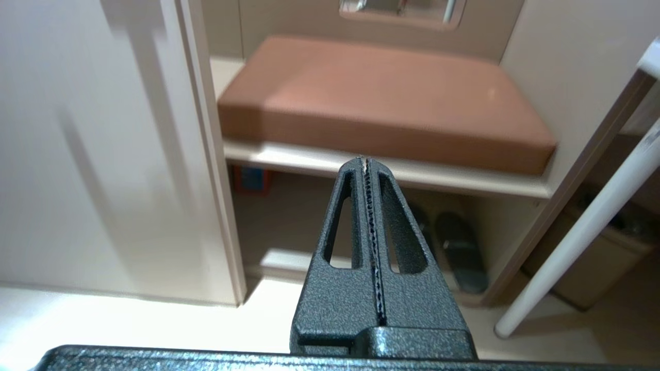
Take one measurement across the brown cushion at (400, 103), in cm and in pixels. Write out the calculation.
Real size ≈ 66.3 cm
Edge pixels: (230, 83), (541, 120)
Apparent size = √((541 − 230)² + (120 − 83)²) = 313 px
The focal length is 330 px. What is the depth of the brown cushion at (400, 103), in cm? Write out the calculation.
Distance from the camera = focal length × real size / apparent size = 330 × 66.3 / 313 = 69.9 cm
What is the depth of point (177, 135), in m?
0.54
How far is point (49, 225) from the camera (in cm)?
70.3
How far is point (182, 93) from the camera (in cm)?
49.2
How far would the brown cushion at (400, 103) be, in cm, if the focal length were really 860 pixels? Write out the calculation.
Distance from the camera = focal length × real size / apparent size = 860 × 66.3 / 313 = 182.2 cm
